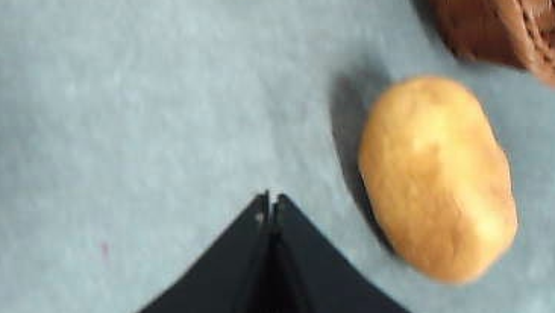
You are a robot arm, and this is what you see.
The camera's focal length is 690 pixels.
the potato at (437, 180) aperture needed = 6 centimetres.
